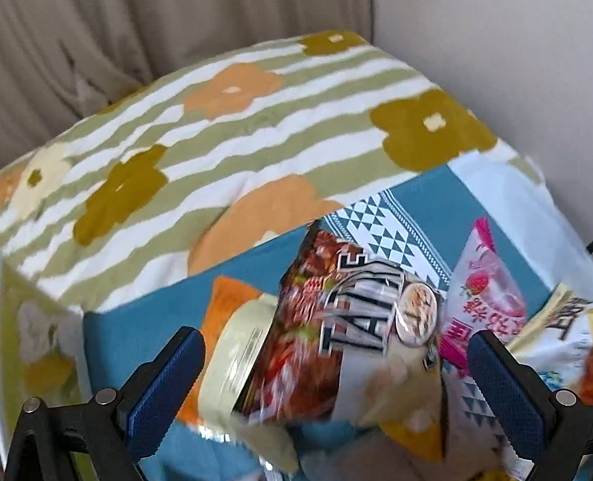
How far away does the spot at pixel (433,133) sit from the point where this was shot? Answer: The spot at pixel (433,133) sits 54.8cm from the camera.
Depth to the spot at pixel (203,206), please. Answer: The distance between the camera and the spot at pixel (203,206) comes out to 55.8cm.
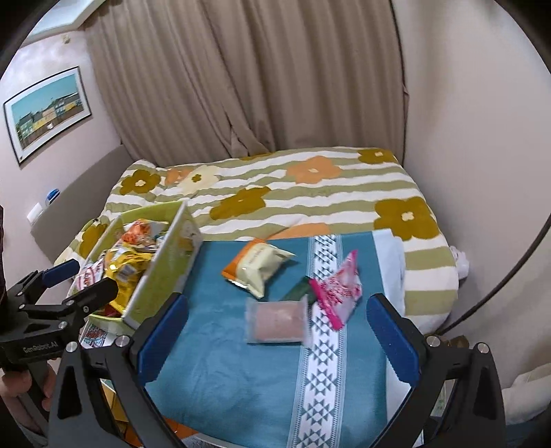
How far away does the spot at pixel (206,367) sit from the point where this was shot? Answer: The spot at pixel (206,367) sits 28.6cm from the camera.
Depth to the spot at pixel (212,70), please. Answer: The distance between the camera and the spot at pixel (212,70) comes out to 93.4cm.
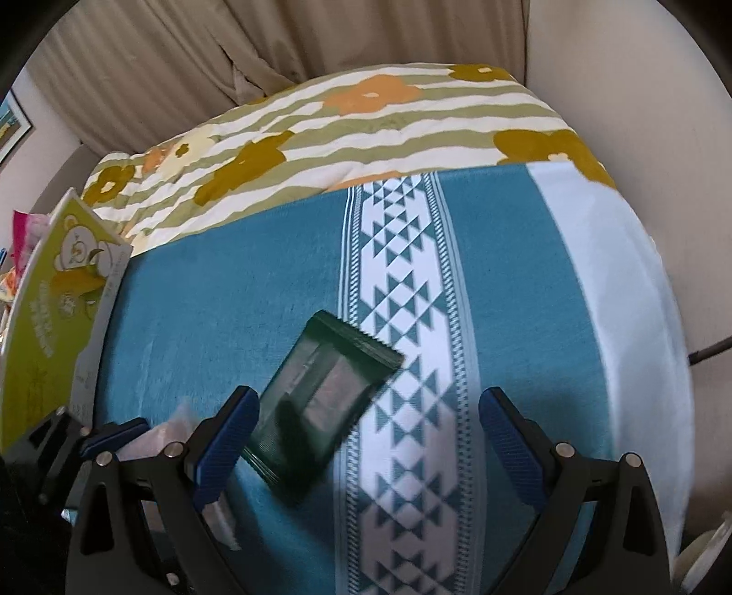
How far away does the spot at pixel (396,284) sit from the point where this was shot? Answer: The spot at pixel (396,284) sits 15.4cm from the camera.
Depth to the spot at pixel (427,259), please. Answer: The distance between the camera and the spot at pixel (427,259) comes out to 15.7cm.
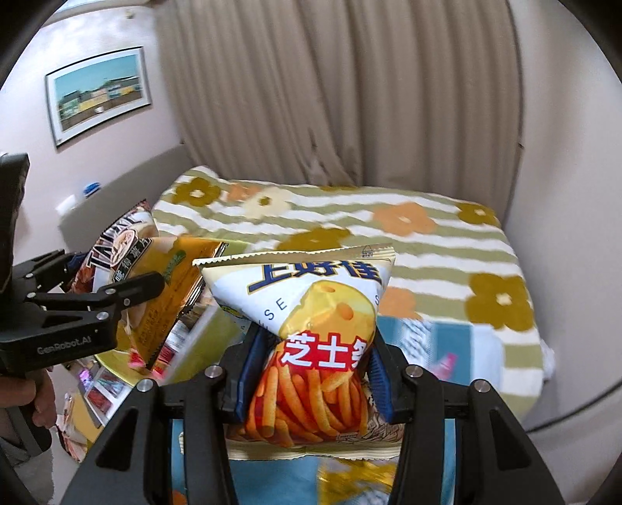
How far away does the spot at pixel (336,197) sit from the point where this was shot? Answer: The spot at pixel (336,197) sits 115.6cm from the camera.
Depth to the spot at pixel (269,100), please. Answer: The distance between the camera and the spot at pixel (269,100) comes out to 109.5cm.
